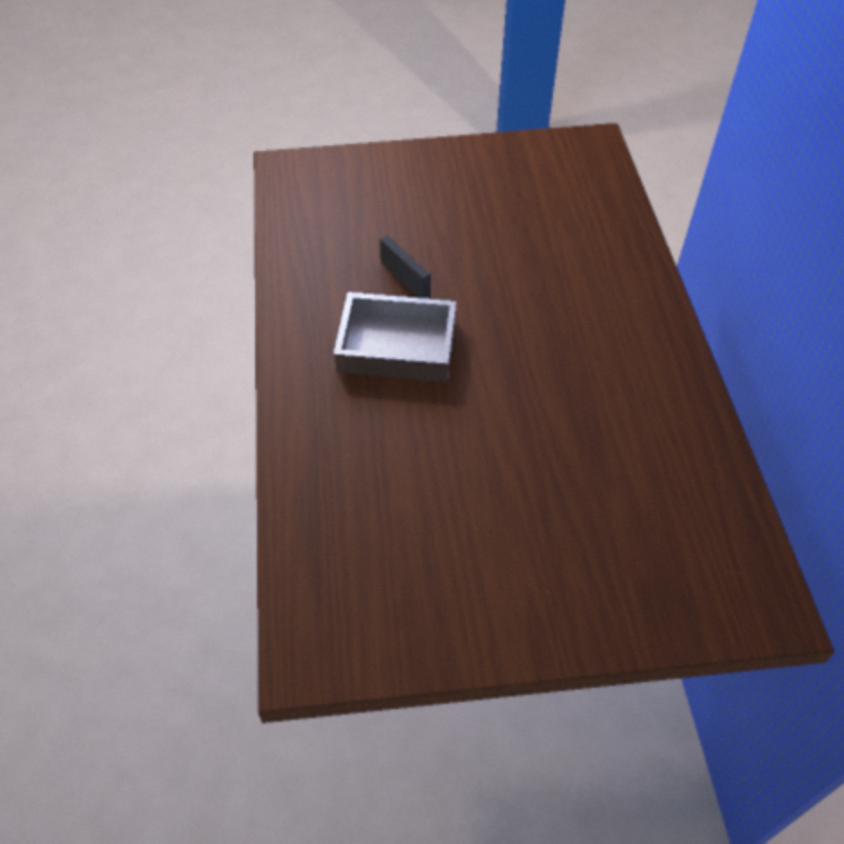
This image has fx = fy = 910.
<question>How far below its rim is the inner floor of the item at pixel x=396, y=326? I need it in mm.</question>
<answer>Around 27 mm.</answer>
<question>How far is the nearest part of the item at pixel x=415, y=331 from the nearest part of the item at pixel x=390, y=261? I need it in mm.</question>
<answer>Around 26 mm.</answer>
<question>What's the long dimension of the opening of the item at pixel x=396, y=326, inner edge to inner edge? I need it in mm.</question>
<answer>Around 118 mm.</answer>
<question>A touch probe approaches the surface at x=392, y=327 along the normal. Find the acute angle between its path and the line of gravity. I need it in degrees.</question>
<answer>Around 0 degrees.</answer>
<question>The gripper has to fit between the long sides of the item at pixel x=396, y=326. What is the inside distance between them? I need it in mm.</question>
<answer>Around 84 mm.</answer>
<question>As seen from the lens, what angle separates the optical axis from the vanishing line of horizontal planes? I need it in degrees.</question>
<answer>Around 53 degrees.</answer>
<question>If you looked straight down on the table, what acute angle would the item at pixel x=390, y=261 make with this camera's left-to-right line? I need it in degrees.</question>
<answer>Around 52 degrees.</answer>
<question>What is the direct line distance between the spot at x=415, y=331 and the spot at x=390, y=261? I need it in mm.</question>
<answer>Around 112 mm.</answer>
